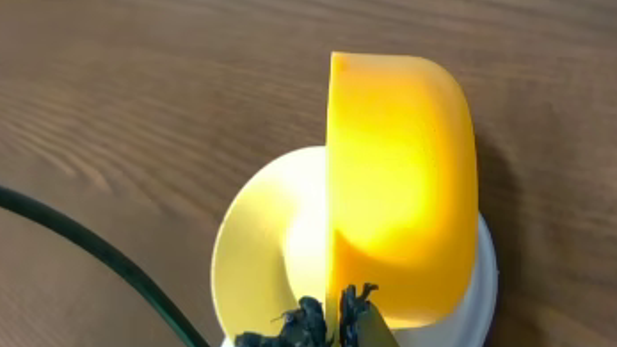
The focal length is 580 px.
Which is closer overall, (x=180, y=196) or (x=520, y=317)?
(x=520, y=317)

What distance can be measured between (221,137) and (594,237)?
29.0 cm

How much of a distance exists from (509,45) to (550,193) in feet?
0.34

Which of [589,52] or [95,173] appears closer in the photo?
[589,52]

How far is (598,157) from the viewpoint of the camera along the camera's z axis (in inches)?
12.56

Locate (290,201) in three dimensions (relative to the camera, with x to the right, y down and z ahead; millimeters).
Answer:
(-10, 17, 345)

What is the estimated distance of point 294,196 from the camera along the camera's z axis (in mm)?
343

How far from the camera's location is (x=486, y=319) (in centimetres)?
30.5

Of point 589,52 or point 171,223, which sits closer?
point 589,52

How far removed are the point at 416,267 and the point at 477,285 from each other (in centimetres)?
20.4

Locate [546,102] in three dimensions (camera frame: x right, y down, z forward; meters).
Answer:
(0.144, -0.043, 0.345)

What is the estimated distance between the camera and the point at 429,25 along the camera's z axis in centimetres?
40.7

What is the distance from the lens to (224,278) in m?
0.33

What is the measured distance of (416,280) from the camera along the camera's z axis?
0.12 metres

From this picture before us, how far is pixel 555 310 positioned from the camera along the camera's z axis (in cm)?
30.6

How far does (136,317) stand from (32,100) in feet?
1.07

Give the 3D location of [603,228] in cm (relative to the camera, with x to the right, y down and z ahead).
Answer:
(15.8, 2.9, 30.7)

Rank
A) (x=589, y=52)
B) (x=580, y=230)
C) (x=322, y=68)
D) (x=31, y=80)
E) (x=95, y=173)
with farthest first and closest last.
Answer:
(x=31, y=80) → (x=95, y=173) → (x=322, y=68) → (x=589, y=52) → (x=580, y=230)

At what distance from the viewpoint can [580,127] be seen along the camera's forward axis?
33.0cm

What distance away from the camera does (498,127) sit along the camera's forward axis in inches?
13.99

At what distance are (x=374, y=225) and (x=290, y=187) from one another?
8.83 inches

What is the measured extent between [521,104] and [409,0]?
0.12 m

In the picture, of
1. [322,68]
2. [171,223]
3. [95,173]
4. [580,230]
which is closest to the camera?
[580,230]
